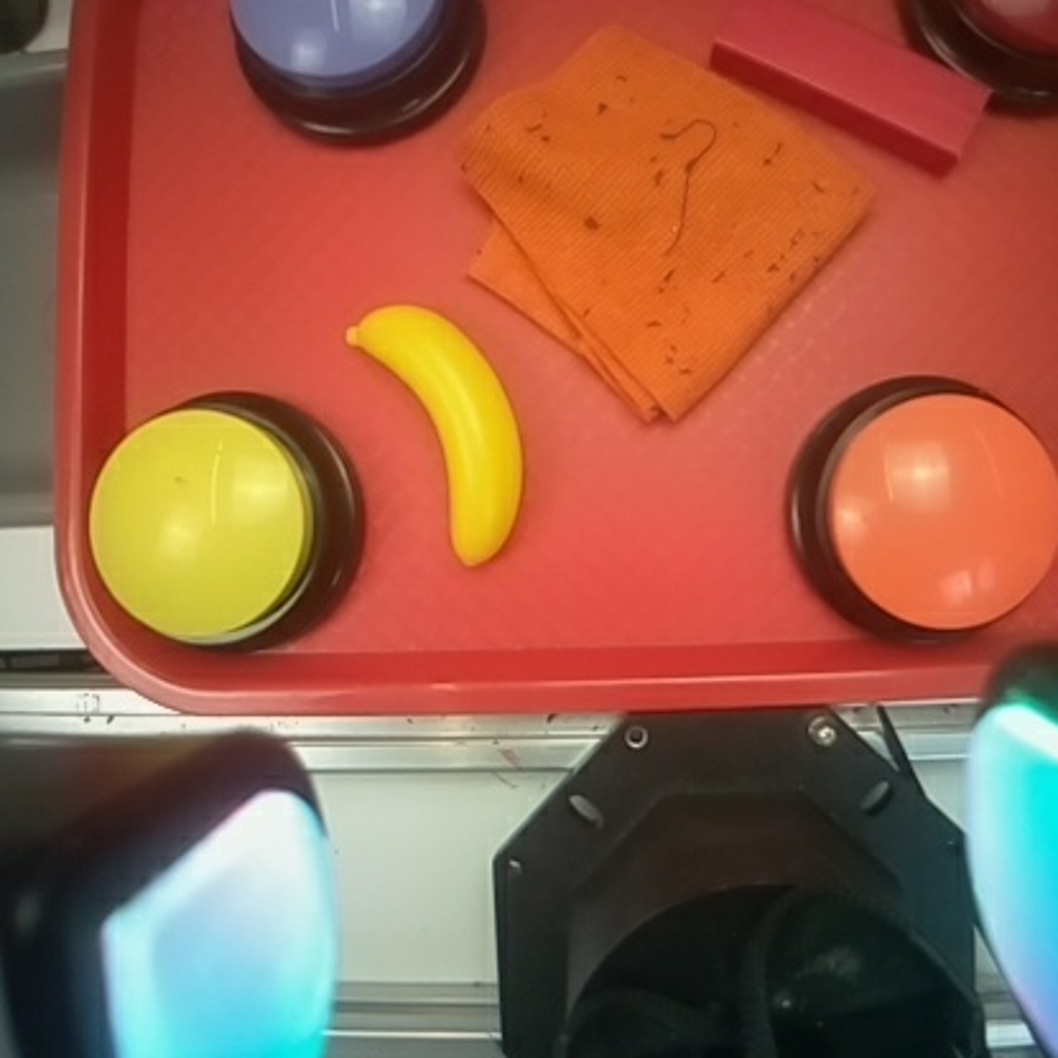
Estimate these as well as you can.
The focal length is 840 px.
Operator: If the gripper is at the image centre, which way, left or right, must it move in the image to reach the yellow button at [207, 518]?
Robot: left
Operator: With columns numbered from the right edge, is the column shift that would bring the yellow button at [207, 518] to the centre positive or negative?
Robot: negative
